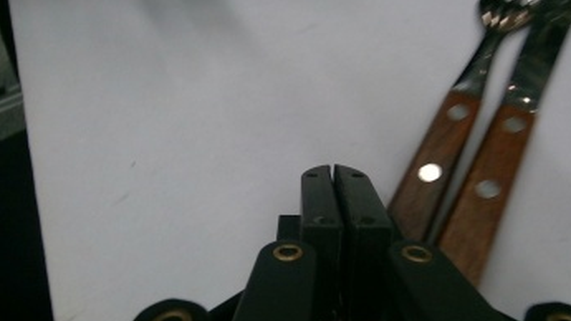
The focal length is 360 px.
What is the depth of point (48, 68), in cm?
17.2
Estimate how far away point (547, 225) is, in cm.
11.2
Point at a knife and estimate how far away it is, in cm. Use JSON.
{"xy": [464, 239], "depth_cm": 10.2}
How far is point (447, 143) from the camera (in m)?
0.119
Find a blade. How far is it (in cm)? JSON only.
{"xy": [556, 12], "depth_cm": 14.7}
